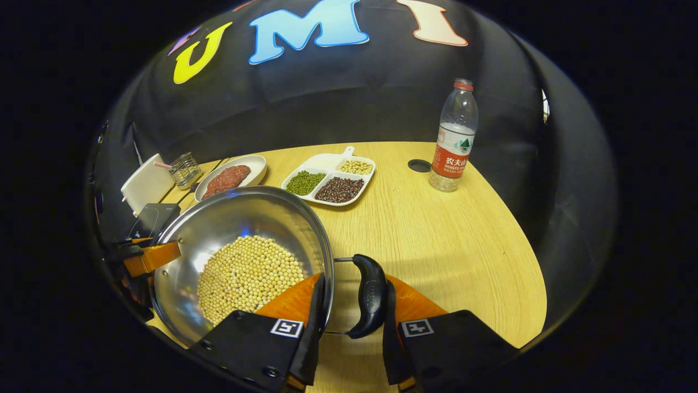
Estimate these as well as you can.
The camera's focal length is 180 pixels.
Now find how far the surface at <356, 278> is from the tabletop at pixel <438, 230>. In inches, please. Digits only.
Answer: 5.4
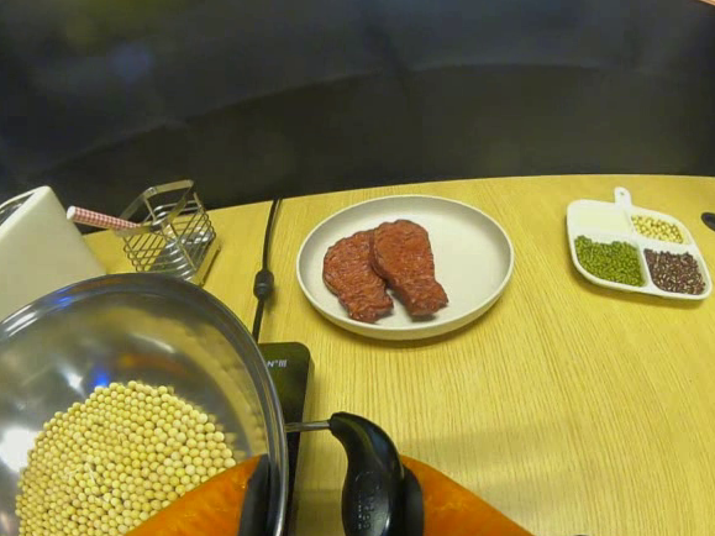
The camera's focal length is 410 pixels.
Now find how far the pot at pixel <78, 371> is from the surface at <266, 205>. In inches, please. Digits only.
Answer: 16.0
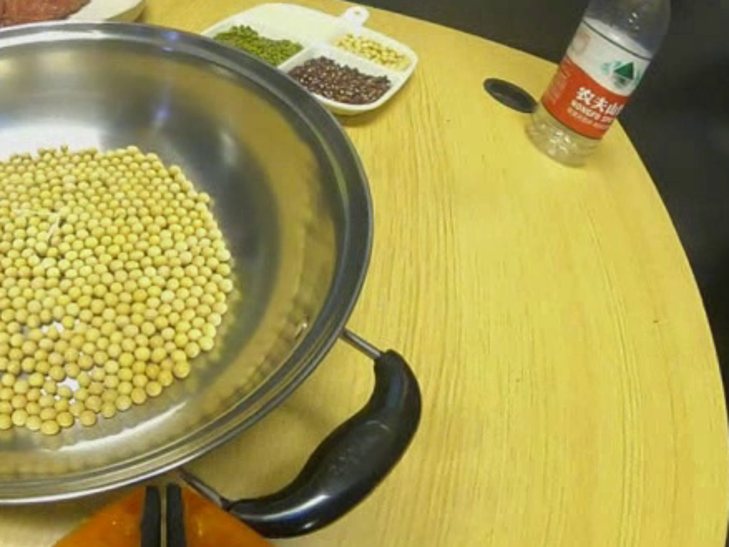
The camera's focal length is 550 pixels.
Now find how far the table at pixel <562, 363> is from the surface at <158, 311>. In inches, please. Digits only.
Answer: 8.4
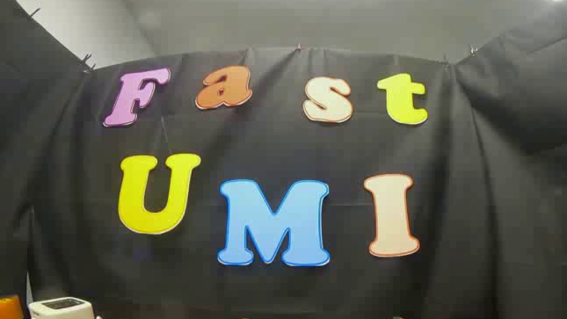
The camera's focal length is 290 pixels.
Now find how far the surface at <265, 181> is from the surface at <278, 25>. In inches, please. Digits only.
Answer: 64.7
